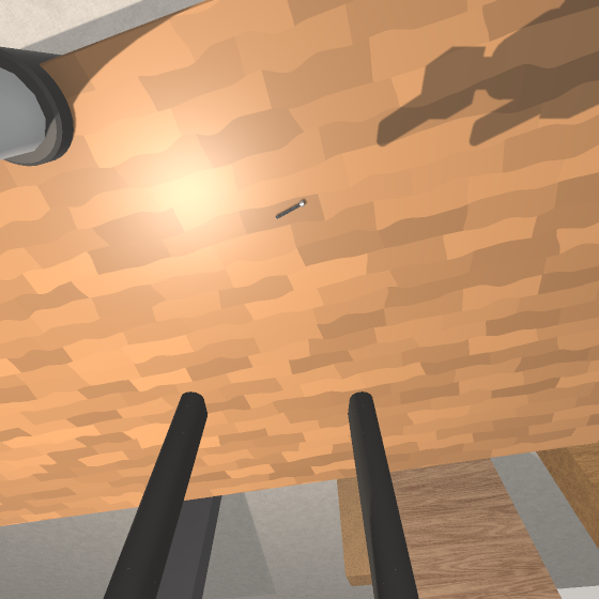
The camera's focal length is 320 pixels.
(1) Which of the spot at pixel (273, 493) and the bolt at (290, 210) is at the front, depth-wise? Answer in JSON.
Solution: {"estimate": "bolt at (290, 210)"}
(2) Which sits further from the lens, the spot at pixel (15, 517) or the spot at pixel (271, 224)? Answer in JSON.
Solution: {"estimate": "spot at pixel (15, 517)"}
(3) what depth is the spot at pixel (32, 362) at
(in cm) Answer in JSON.
Solution: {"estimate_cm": 46.3}
(4) The spot at pixel (108, 110) or the spot at pixel (59, 336): which one is nearer the camera? Answer in JSON.
Solution: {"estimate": "spot at pixel (108, 110)"}
(5) depth of the spot at pixel (524, 369)
(in cm) Answer in JSON.
Solution: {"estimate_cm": 46.8}
(6) The bolt at (290, 210) is how far from the spot at pixel (273, 493) (cm)? Answer in JSON.
Solution: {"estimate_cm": 231.4}
